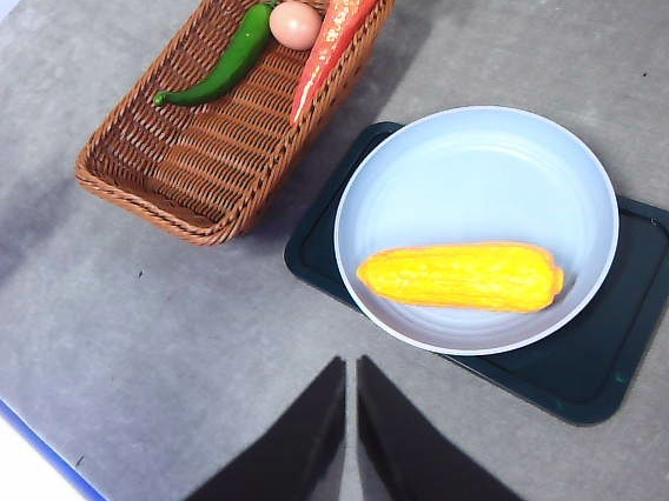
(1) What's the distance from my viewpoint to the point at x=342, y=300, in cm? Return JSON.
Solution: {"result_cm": 41}
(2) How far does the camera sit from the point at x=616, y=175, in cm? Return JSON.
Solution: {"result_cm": 40}
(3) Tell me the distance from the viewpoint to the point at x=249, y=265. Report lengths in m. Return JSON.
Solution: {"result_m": 0.46}
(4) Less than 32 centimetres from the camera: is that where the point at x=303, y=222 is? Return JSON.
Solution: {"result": false}
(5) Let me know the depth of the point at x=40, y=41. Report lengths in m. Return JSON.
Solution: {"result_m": 0.70}
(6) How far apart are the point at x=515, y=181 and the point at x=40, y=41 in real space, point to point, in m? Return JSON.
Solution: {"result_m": 0.64}
